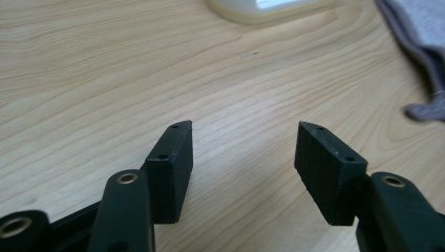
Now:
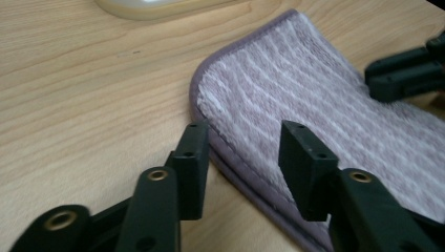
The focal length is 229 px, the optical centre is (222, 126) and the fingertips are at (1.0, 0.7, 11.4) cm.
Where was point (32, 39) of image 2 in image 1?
[172, 39]
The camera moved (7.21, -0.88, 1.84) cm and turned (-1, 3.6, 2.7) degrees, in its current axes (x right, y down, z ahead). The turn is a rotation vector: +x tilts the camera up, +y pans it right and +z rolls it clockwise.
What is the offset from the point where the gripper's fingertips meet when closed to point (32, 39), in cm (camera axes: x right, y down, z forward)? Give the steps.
Same point in image 1: (172, 39)
Lens distortion: small
With the camera's turn undone = (172, 39) rotated by (1, -3.6, -2.7) degrees = (152, 36)
Parallax in x = 152 − 32 = 120 px
Pixels from centre = 152 − 222 = -70 px
Depth = (focal length × move right − pixels from centre × move ahead) ÷ parallax = (229 × 7.21 − (-70) × 1.84) ÷ 120 = (1651.09 − (-128.8)) ÷ 120 = 1779.89 ÷ 120 = 14.8 cm
Right of the camera ≈ -12.5 cm
Down from the camera ≈ -5.7 cm
From the fingertips = (right, down, depth) − fingertips = (-12.5, -5.7, 14.8) − (1.0, 0.7, 11.4) = (-13.5, -6.4, 3.4) cm
If I closed now, would that point be between the fingertips? no
